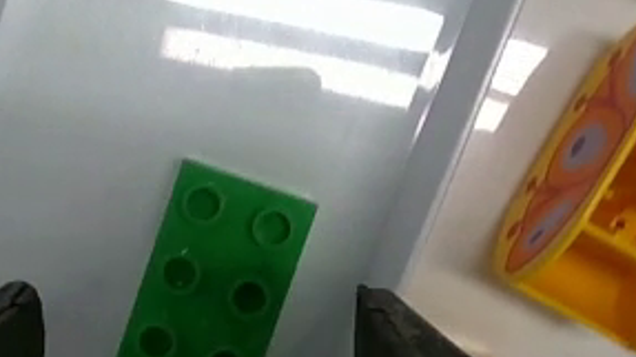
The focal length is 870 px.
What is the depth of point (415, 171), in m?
0.192
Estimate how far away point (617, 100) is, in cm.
17.2
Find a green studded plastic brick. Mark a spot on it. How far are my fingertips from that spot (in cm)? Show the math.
Where the fingertips would meet: at (195, 306), depth ≈ 14.9 cm
Green studded plastic brick: at (231, 238), depth ≈ 19.0 cm
Forward = object depth - fingertip depth = 19.0 - 14.9 = 4.1 cm
Right of the fingertips ≈ 0.6 cm
Down from the fingertips ≈ -1.0 cm
Total distance = √(forward² + right² + down²) = √(4.1² + 0.6² + (-1.0)²) = 4.3 cm
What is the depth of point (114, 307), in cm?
20.6
